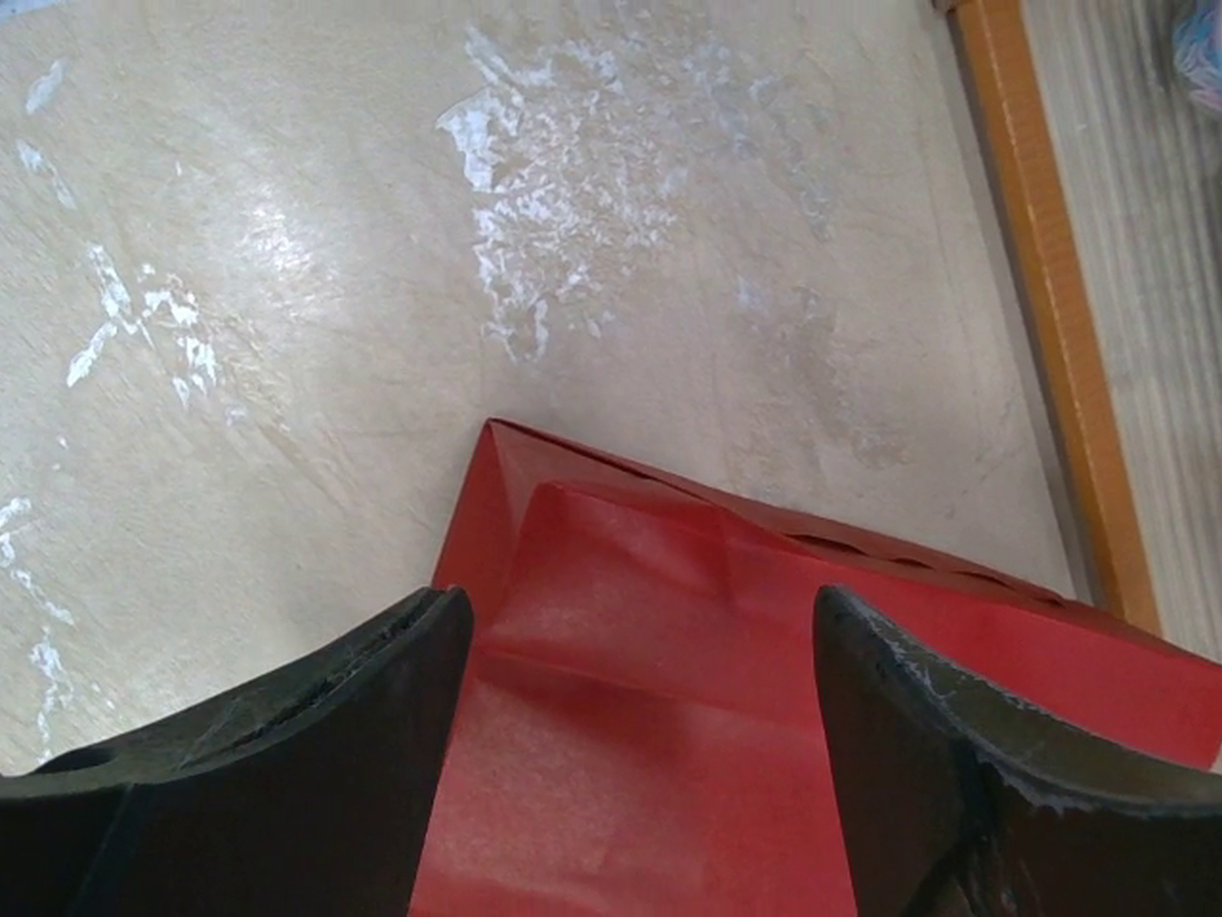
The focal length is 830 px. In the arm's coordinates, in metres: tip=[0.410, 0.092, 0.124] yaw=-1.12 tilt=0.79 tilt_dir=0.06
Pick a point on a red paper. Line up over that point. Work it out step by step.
Red paper: at (634, 801)
Spot straight below the gripper: (600, 569)
Gap right in the image ≈ 0.010 m
Gap up in the image ≈ -0.057 m
Image right, in the arm's axes = (cos(yaw), sin(yaw)) = (cos(-1.12), sin(-1.12)) = (0.436, -0.900)
Image up, in the arm's axes = (-sin(yaw), cos(yaw)) = (0.900, 0.436)
Move = gap right × image right + gap up × image up = 0.010 × (0.436, -0.900) + (-0.057) × (0.900, 0.436) = (-0.047, -0.034) m
New position = tip + move = (0.410, 0.092) + (-0.047, -0.034) = (0.363, 0.058) m
Length of the move = √((-0.047)² + (-0.034)²) = 0.058 m
Lined up to begin with (within 0.02 m)? 0.058 ≥ 0.02, so no
